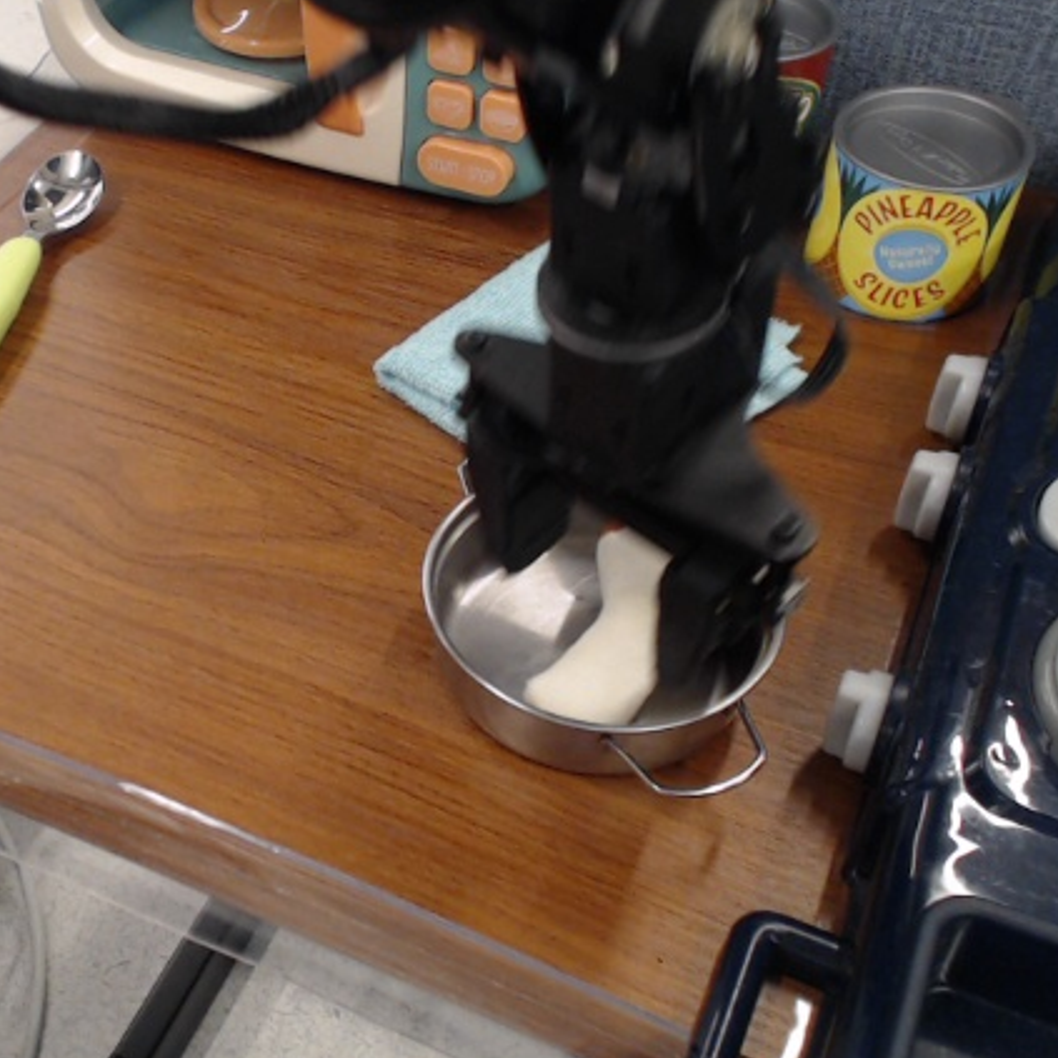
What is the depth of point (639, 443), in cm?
33.3
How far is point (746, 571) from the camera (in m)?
0.345
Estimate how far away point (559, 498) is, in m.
0.409
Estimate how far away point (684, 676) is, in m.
0.376
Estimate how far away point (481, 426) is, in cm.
37.8
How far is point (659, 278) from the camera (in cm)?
29.6
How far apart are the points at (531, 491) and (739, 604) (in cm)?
6.6
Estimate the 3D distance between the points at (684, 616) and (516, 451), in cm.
5.8
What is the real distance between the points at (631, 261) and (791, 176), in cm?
3.5
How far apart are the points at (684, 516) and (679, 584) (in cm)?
1.8
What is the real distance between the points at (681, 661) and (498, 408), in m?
0.076
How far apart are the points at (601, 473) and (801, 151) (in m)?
0.086
